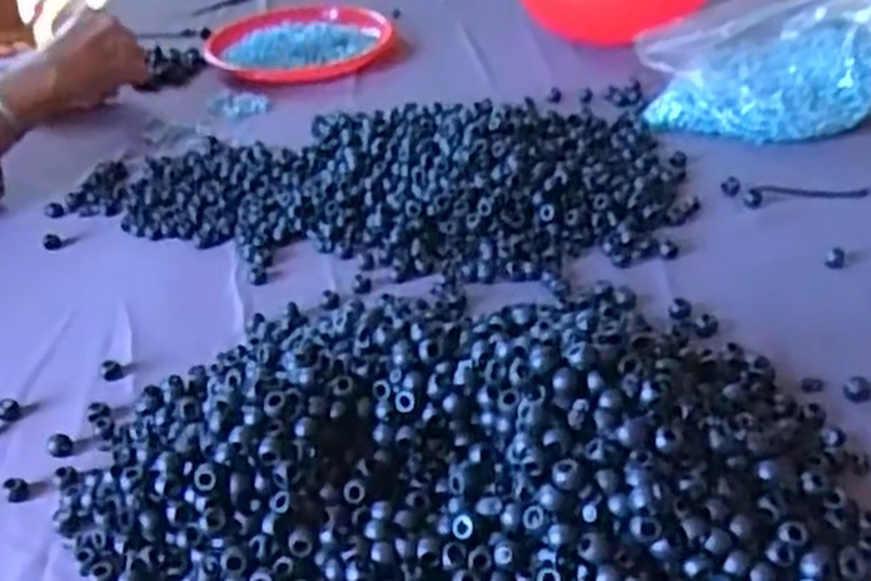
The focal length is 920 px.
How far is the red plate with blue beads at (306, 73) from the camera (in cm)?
112.5
